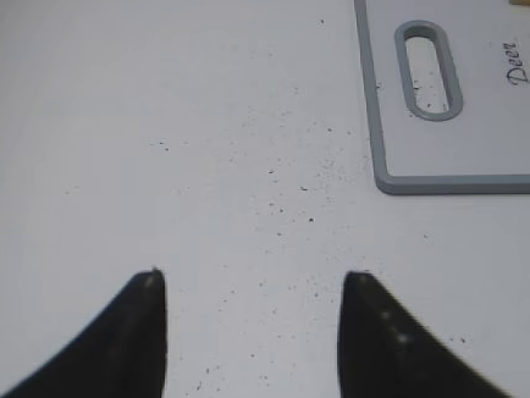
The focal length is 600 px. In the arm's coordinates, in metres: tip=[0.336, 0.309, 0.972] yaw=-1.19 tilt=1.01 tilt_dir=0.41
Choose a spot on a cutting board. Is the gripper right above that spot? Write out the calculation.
Cutting board: at (486, 97)
Where the gripper would land: below the picture
Error right in the picture ≈ 0.162 m
Error up in the picture ≈ 0.254 m
Picture right, in the arm's axes = (cos(yaw), sin(yaw)) = (cos(-1.19), sin(-1.19)) = (0.372, -0.928)
Picture up, in the arm's axes = (-sin(yaw), cos(yaw)) = (0.928, 0.372)
Move = error right × picture right + error up × picture up = 0.162 × (0.372, -0.928) + 0.254 × (0.928, 0.372) = (0.296, -0.056) m
Goal = tip + move = (0.336, 0.309) + (0.296, -0.056) = (0.632, 0.253) m
Distance to move = √(0.296² + (-0.056)²) = 0.301 m
Lined up (within 0.02 m)? 0.301 ≥ 0.02, so no
